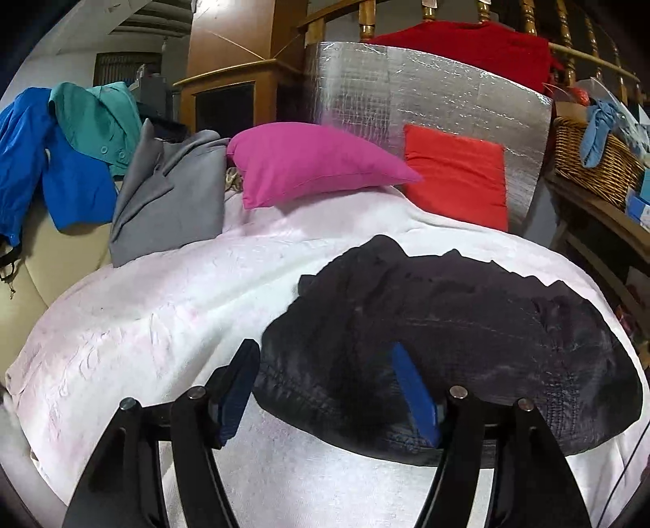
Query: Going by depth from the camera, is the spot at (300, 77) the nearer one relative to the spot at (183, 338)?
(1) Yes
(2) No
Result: 2
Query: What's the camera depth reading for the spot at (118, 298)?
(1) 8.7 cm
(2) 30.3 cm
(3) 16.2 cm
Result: 2
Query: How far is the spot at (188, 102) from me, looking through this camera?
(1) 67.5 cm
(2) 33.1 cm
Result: 1
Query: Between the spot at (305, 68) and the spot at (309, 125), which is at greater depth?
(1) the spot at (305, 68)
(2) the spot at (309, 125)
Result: 1
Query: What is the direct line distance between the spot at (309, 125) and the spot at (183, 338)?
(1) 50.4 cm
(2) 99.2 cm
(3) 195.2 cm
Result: 1
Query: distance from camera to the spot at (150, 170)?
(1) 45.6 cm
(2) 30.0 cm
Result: 1
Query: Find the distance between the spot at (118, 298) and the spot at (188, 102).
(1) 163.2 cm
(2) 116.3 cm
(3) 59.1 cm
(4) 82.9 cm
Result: 4
